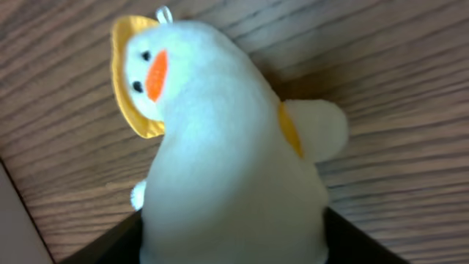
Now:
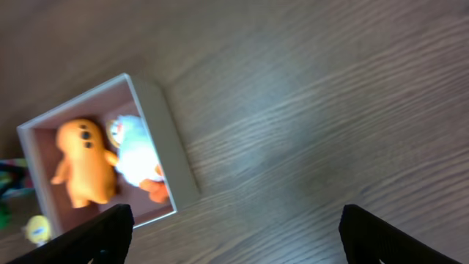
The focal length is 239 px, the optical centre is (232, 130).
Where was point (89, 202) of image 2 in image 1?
out of view
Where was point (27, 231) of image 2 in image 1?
out of view
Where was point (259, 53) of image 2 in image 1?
[200, 15]
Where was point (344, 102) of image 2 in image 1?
[403, 200]
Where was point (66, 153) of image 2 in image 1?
out of view
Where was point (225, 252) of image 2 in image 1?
out of view
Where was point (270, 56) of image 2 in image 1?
[234, 32]
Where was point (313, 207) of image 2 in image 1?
out of view
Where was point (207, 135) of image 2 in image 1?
[71, 194]
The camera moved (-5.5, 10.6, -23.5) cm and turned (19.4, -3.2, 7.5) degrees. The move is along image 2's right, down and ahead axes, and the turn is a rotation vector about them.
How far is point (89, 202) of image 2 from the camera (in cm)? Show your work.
In image 1: out of view, so can't triangulate
Depth by eye ≈ 37.3 cm
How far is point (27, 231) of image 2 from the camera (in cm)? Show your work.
In image 1: out of view, so can't triangulate
Depth by eye ≈ 45.1 cm
